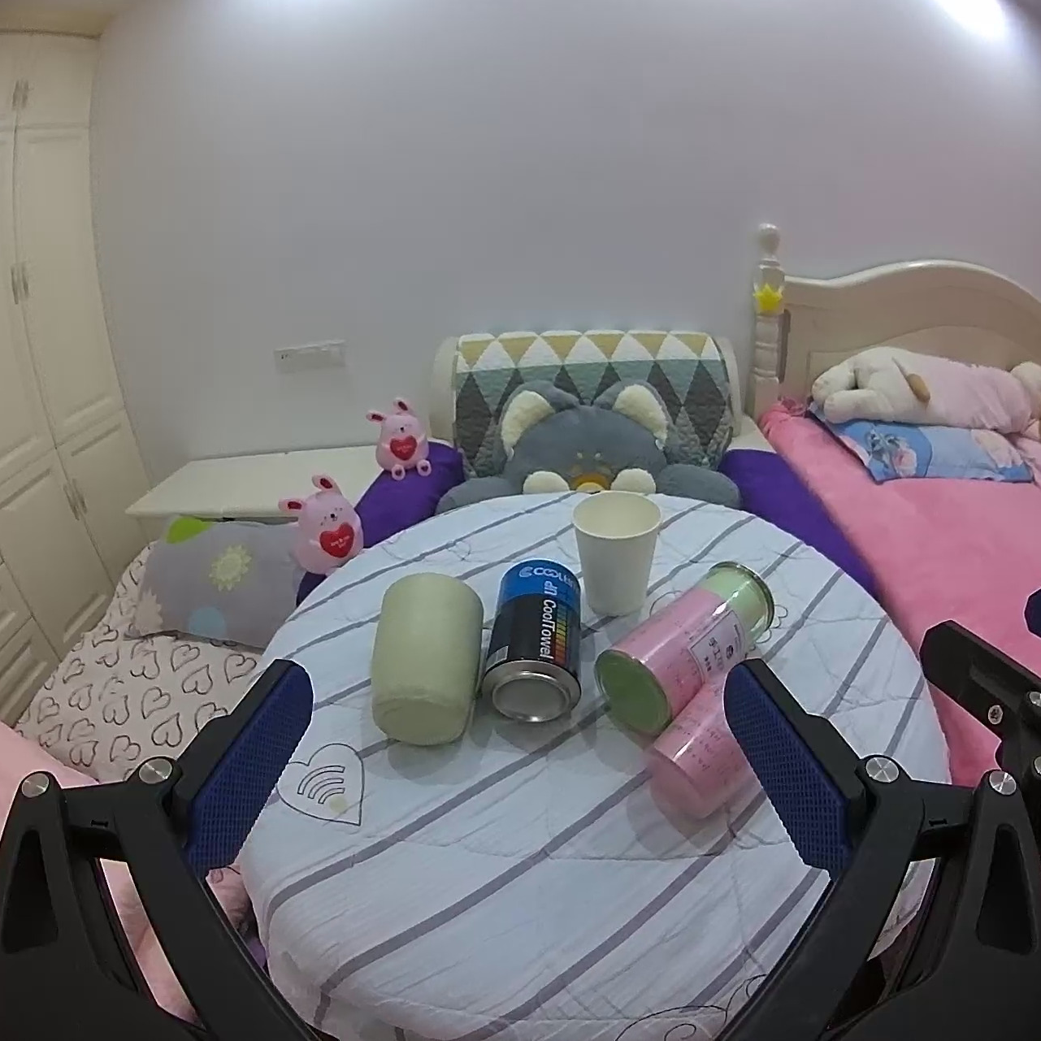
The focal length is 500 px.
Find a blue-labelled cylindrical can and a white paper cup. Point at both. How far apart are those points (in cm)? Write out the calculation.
Blue-labelled cylindrical can: pixel (532, 665), depth ≈ 29.7 cm
White paper cup: pixel (618, 525), depth ≈ 39.8 cm
Offset in the image plane ≈ 11.1 cm
Depth offset = 39.8 - 29.7 = 10.1 cm
Distance = √(offset in the image plane² + depth offset²) = √(11.1² + 10.1²) = 15.0 cm
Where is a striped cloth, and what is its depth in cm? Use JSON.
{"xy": [500, 885], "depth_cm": 21.8}
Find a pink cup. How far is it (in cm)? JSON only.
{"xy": [699, 767], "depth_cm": 22.5}
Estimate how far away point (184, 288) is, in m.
1.26
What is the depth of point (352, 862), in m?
0.23
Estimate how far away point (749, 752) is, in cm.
9.2
